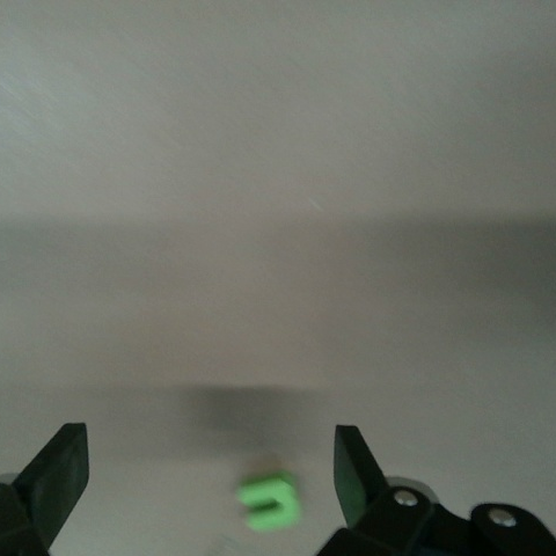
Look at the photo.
The real width of the small green letter is roughly 0.026 m.
The z-distance from the camera to the small green letter is 0.203 m.
